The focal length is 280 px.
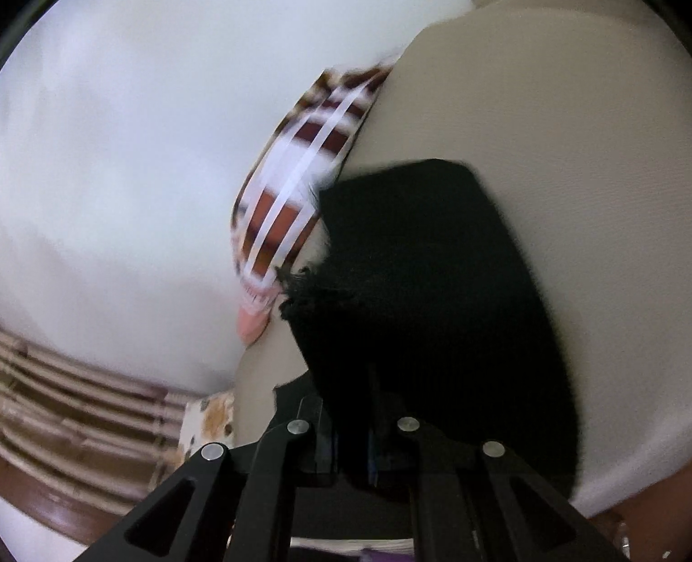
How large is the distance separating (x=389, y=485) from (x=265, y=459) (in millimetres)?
34

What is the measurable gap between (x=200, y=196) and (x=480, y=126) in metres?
0.674

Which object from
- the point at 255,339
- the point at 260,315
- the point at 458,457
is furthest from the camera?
the point at 255,339

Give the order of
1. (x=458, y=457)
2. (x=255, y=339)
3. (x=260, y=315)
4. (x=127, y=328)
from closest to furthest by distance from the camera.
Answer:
(x=458, y=457) < (x=260, y=315) < (x=255, y=339) < (x=127, y=328)

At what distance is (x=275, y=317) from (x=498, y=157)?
1.751ft

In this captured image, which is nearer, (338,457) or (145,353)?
(338,457)

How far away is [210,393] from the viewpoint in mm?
1259

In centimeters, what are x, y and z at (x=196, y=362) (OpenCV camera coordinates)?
(-67.3, 35.7, 107.9)

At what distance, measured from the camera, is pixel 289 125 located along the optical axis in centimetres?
53.1

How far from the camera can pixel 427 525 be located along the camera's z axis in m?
0.040

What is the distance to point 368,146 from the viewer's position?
0.379 m

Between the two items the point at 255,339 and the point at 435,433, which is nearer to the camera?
the point at 435,433

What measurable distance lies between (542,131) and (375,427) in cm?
19.3

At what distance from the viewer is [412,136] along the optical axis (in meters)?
0.273

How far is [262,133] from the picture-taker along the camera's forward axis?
0.563m

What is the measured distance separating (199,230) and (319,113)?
464 mm

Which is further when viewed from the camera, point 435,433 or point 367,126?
point 367,126

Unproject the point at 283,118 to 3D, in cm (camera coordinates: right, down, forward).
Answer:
(-14.1, -37.4, 54.6)

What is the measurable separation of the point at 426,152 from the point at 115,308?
3.737 ft

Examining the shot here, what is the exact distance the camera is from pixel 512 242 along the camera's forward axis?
0.456 feet

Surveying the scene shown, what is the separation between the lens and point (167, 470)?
2.878 feet

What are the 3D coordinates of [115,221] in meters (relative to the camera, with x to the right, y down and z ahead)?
(-0.684, -0.192, 0.603)

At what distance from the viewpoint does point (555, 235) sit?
0.379 ft
